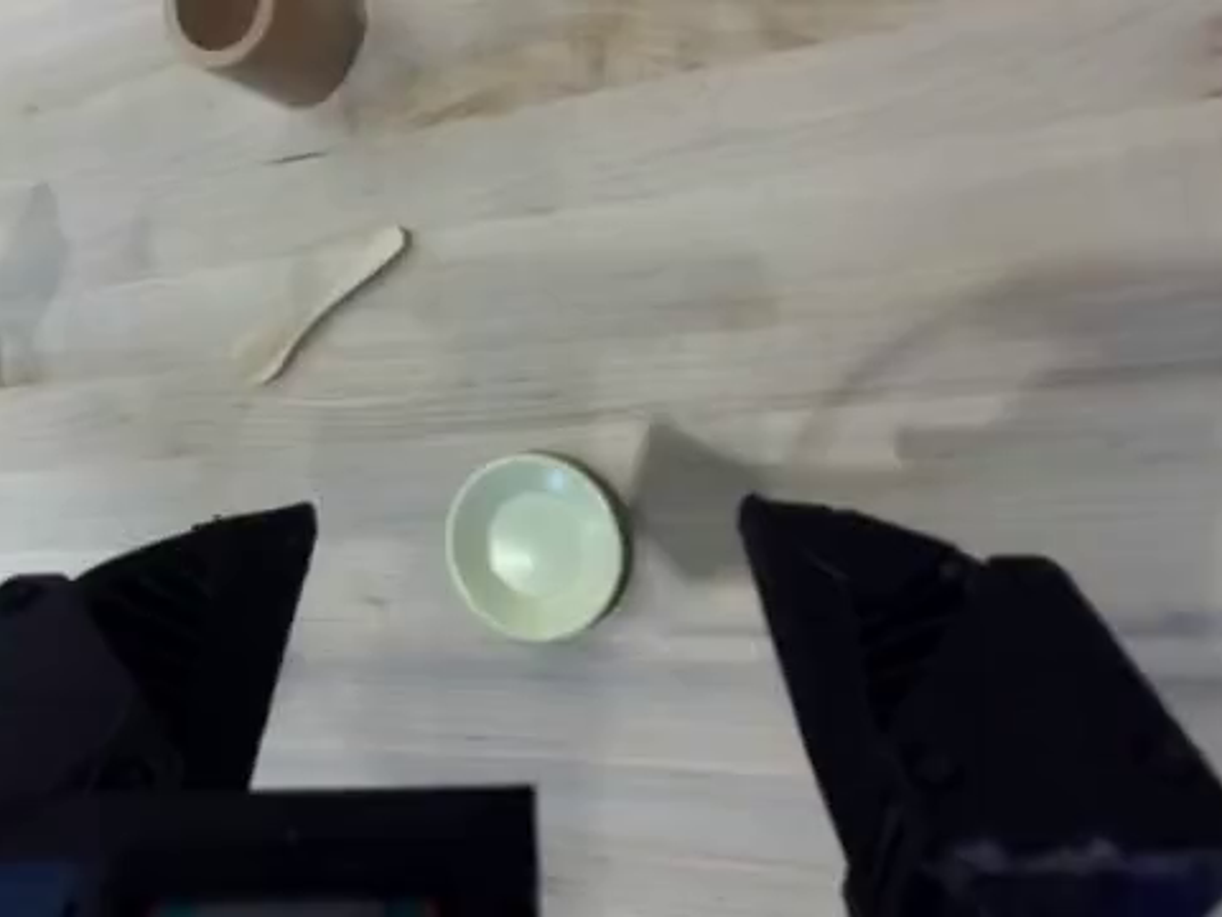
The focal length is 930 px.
Prompt: For the pale green dish at (538, 541), is its width over 7.2 inches?
Response: No.

Prompt: How far apart, point to point, are the wooden spoon at (319, 291) and the pale green dish at (538, 541)?
Response: 6.2 inches.

Prompt: Depth estimate for the wooden spoon at (319, 291), please.
Response: 17.1 inches.

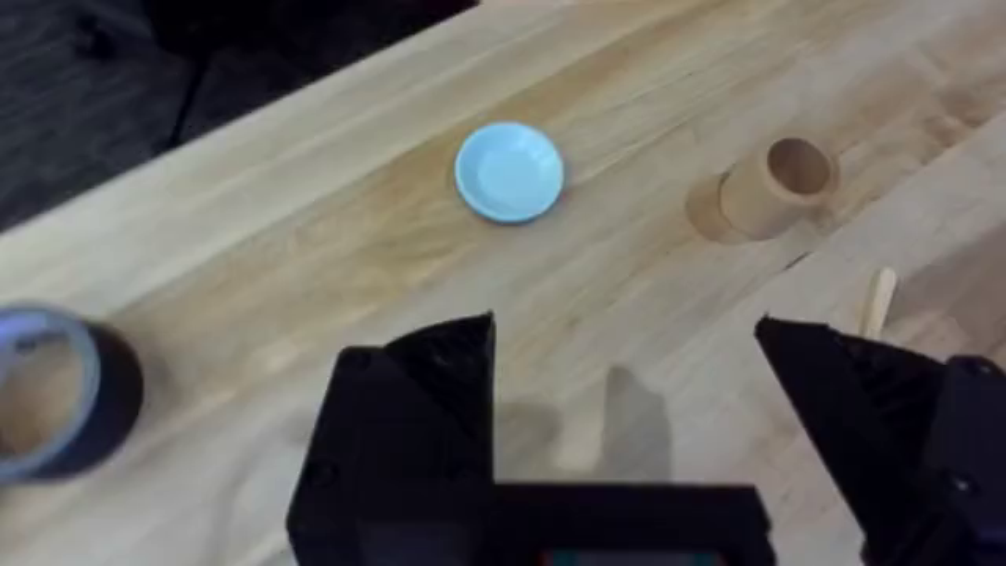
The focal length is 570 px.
Prompt: For the light blue disc at (510, 170), is its width over 1 inch?
Response: Yes.

Prompt: How far apart, point to point, are the light blue disc at (510, 170) and the tape roll at (46, 390)?
Response: 13.2 inches.

Prompt: Depth estimate for the light blue disc at (510, 170), please.
Response: 16.9 inches.

